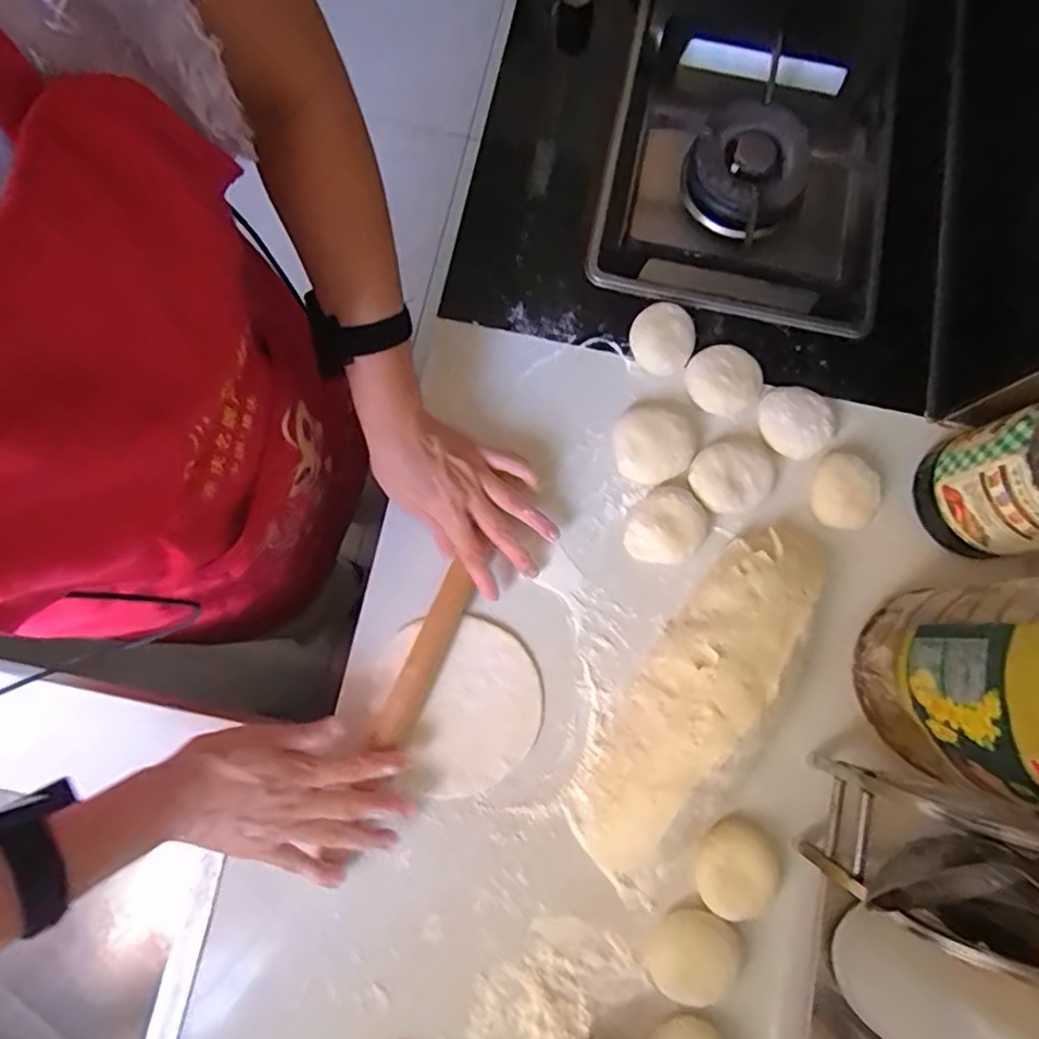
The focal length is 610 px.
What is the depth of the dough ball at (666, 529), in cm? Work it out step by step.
Edges: (625, 524), (710, 524)
Physical size ~ 7.6 cm
Size in the image = 710 - 625 = 85 px
Depth = focal length * physical size / size in the image = 610 * 7.6 / 85 = 54.5 cm
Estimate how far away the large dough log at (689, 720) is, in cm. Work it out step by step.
Edges: (811, 533), (590, 853)
Physical size ~ 32.0 cm
Size in the image = sqrt((811 - 590)**2 + (853 - 533)**2) = 389 px
Depth = focal length * physical size / size in the image = 610 * 32.0 / 389 = 50.2 cm
